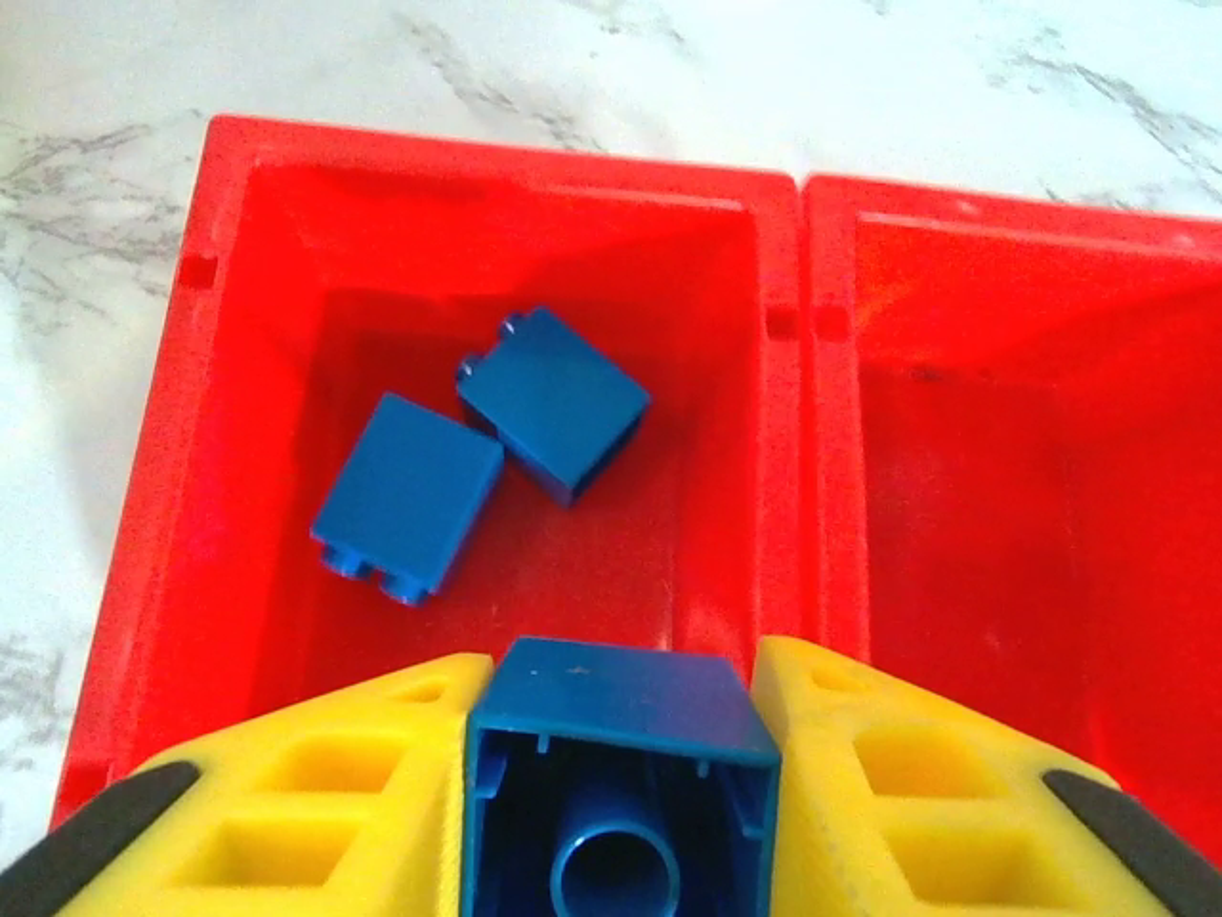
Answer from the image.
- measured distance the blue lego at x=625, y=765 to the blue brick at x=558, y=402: 11.5 cm
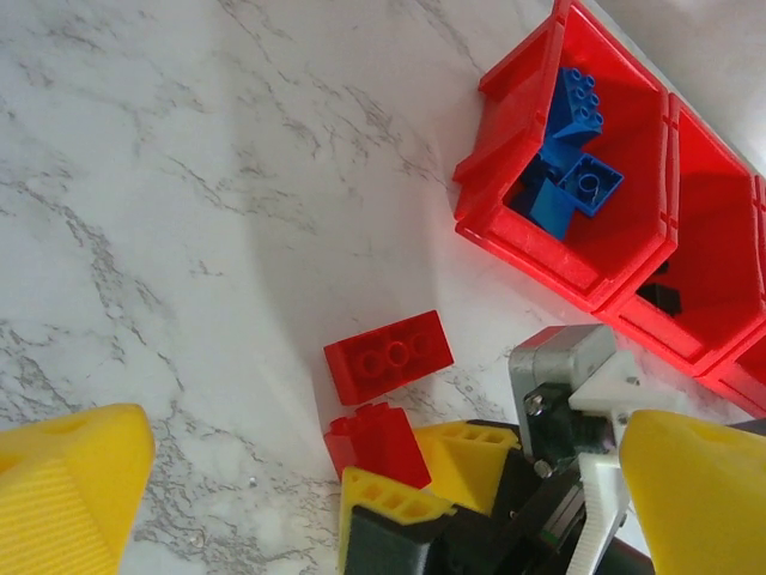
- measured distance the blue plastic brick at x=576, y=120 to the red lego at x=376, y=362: 22.4 cm
